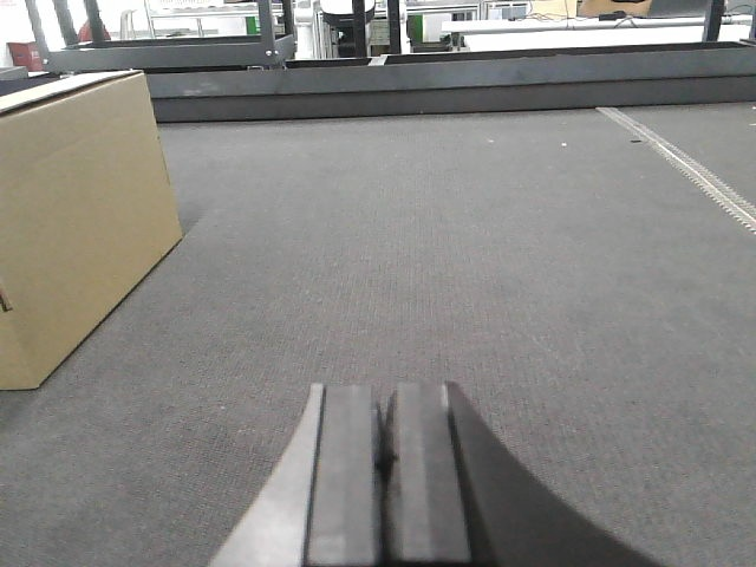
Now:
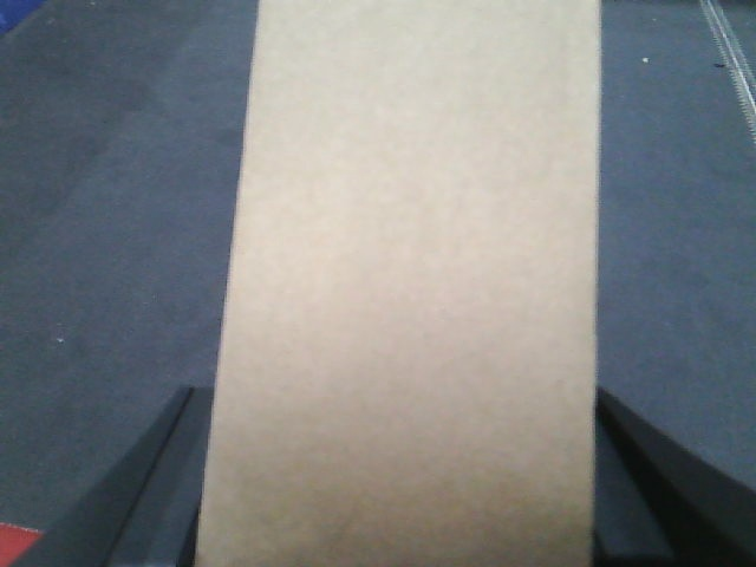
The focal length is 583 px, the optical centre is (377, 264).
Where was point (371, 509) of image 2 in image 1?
out of view
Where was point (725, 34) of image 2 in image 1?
[633, 125]
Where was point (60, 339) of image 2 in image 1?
out of view
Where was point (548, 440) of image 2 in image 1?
out of view
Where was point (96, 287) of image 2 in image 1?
out of view
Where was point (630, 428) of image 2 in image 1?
on the gripper
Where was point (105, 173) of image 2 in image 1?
out of view
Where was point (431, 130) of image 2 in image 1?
out of view
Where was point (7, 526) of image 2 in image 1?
out of view
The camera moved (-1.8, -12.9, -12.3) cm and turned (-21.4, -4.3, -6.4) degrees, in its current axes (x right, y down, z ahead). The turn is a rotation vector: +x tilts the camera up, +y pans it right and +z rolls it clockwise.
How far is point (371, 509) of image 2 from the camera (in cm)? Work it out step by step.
Same point in image 1: out of view, so can't triangulate
Estimated depth ≈ 7.7 cm
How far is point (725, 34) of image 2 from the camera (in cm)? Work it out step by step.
Same point in image 1: (633, 125)
Lens distortion: small
With the camera's turn undone = (633, 125) rotated by (21.4, 4.3, 6.4) degrees = (770, -111)
Shift in y = -111 − 34 = -145 px
Pixels from centre = -111 − 264 = -375 px
Depth = (focal length × move down − pixels from centre × move ahead) ÷ shift = (583 × (-12.9) − (-375) × (-12.3)) ÷ (-145) = (-7520.7 − 4612.5) ÷ (-145) = -12133.2 ÷ (-145) = 83.7 cm
